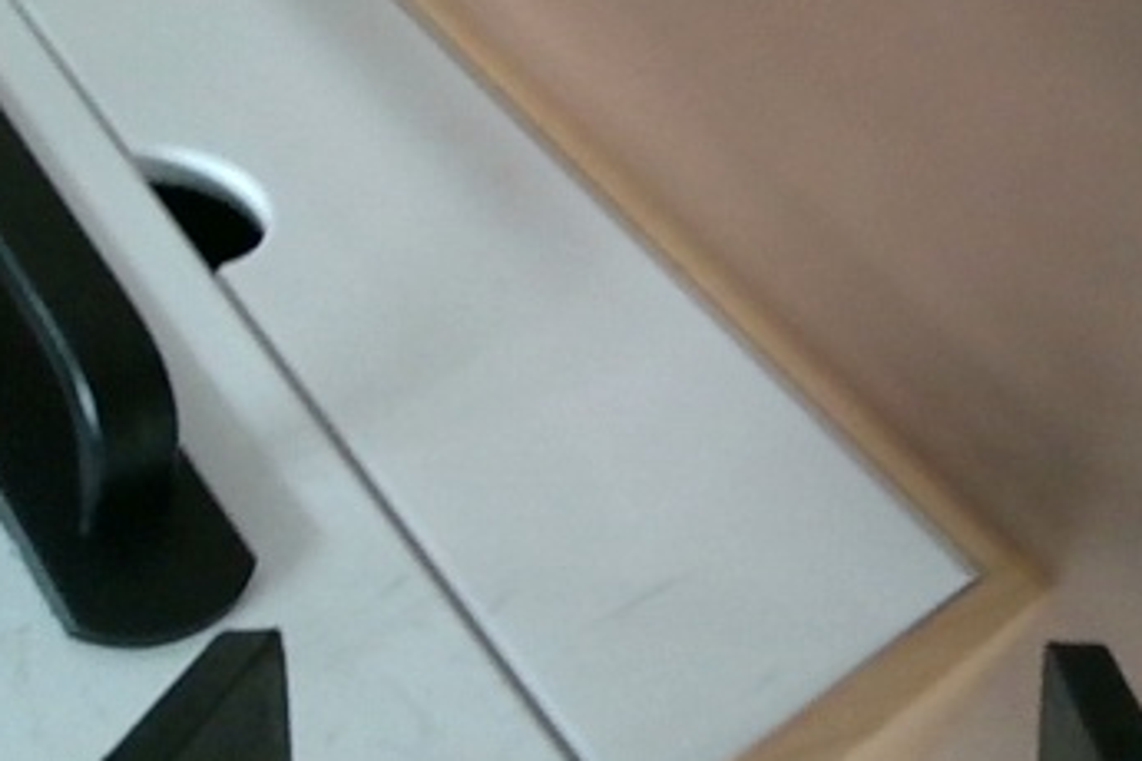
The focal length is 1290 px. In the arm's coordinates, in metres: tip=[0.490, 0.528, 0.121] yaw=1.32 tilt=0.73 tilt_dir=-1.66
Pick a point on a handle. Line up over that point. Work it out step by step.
Handle: at (107, 550)
Where the gripper would land: (1108, 394)
Gap right in the image ≈ -0.093 m
Gap up in the image ≈ -0.002 m
Image right, in the arm's axes = (cos(yaw), sin(yaw)) = (cos(1.32), sin(1.32)) = (0.248, 0.969)
Image up, in the arm's axes = (-sin(yaw), cos(yaw)) = (-0.969, 0.248)
Move = gap right × image right + gap up × image up = -0.093 × (0.248, 0.969) + (-0.002) × (-0.969, 0.248) = (-0.021, -0.091) m
New position = tip + move = (0.490, 0.528) + (-0.021, -0.091) = (0.469, 0.437) m
Distance to move = √((-0.021)² + (-0.091)²) = 0.093 m
Already lined up (within 0.02 m)? 0.093 ≥ 0.02, so no
